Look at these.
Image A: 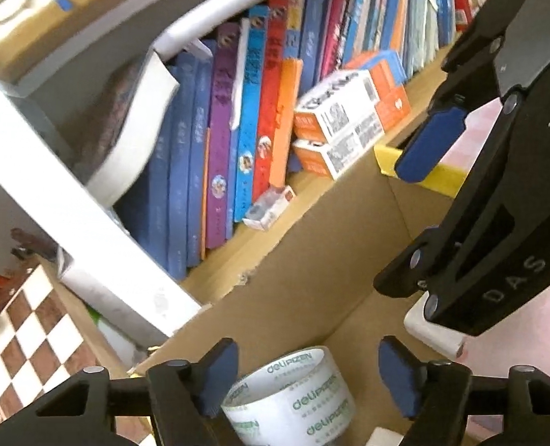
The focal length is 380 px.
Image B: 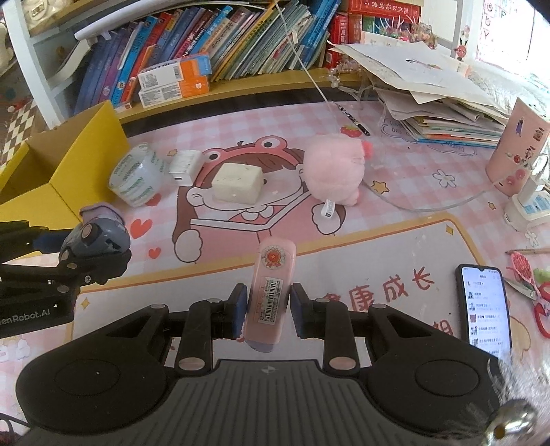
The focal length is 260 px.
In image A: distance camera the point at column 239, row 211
The depth of the point at column 239, row 211 is 0.41 m.
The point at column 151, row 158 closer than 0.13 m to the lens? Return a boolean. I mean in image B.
False
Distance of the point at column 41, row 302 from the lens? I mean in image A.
The point at column 41, row 302 sits 0.29 m from the camera.
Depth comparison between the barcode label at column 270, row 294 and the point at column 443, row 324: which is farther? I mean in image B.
When the barcode label at column 270, row 294 and the point at column 443, row 324 are compared by camera distance, the farther is the point at column 443, row 324.
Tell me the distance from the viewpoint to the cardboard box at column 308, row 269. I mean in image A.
Seen from the camera, the cardboard box at column 308, row 269 lies at a depth of 0.27 m.
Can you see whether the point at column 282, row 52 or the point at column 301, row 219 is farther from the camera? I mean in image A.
Out of the point at column 282, row 52 and the point at column 301, row 219, the one further from the camera is the point at column 282, row 52.
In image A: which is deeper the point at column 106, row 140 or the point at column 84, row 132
Of the point at column 106, row 140 and the point at column 84, row 132, the more distant from the viewpoint is the point at column 84, row 132.
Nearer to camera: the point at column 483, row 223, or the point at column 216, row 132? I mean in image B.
Looking at the point at column 483, row 223 and the point at column 216, row 132, the camera sits closer to the point at column 483, row 223.
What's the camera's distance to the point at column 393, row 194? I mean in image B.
The distance between the lens and the point at column 393, row 194 is 0.31 m.
